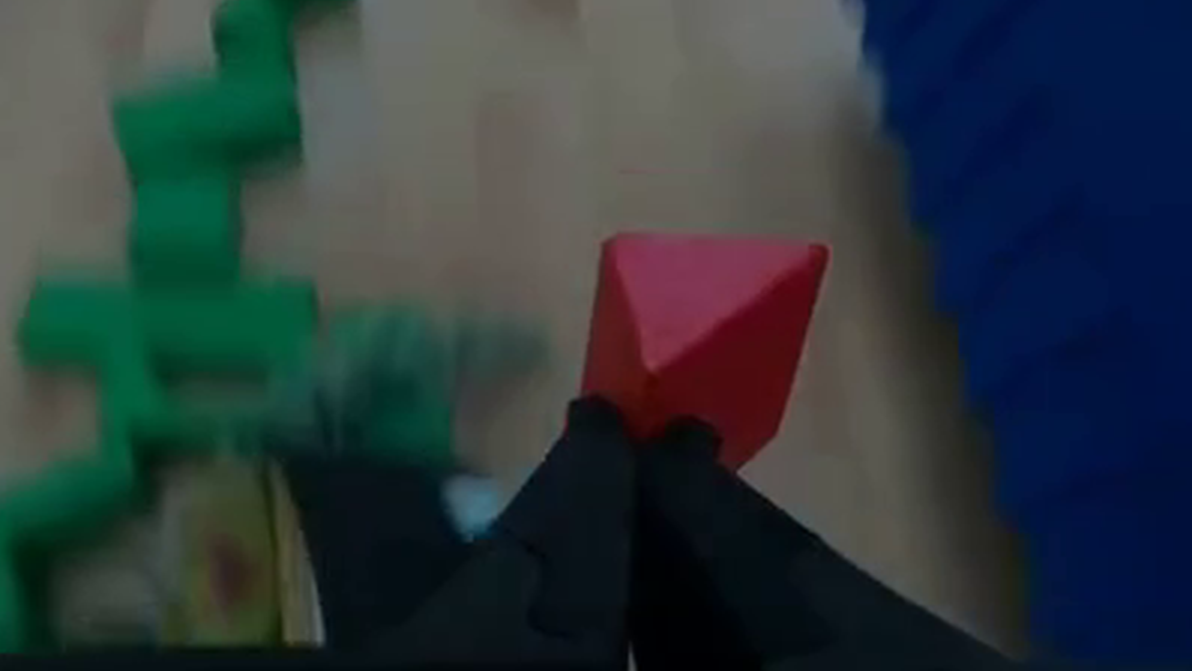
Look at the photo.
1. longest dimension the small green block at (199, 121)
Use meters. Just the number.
0.061
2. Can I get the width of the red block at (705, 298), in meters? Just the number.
0.025
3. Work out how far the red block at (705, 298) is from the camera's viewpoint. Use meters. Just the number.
0.106
